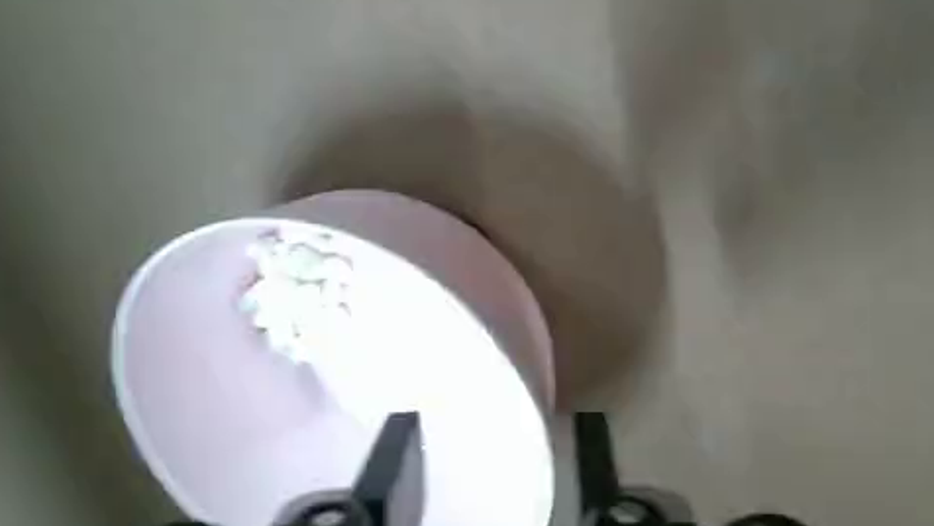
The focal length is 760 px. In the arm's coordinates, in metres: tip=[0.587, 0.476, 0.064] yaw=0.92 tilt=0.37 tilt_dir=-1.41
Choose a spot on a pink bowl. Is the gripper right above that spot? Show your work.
Pink bowl: pixel (334, 393)
Where the gripper would land: (526, 390)
Error right in the picture ≈ -0.068 m
Error up in the picture ≈ -0.036 m
Picture right, in the arm's axes = (cos(yaw), sin(yaw)) = (cos(0.92), sin(0.92)) = (0.606, 0.796)
Picture up, in the arm's axes = (-sin(yaw), cos(yaw)) = (-0.796, 0.606)
Move = error right × picture right + error up × picture up = -0.068 × (0.606, 0.796) + (-0.036) × (-0.796, 0.606) = (-0.013, -0.076) m
Target = tip + move = (0.587, 0.476) + (-0.013, -0.076) = (0.574, 0.400) m
Distance to move = √((-0.013)² + (-0.076)²) = 0.077 m
Lined up (within 0.02 m)? 0.077 ≥ 0.02, so no
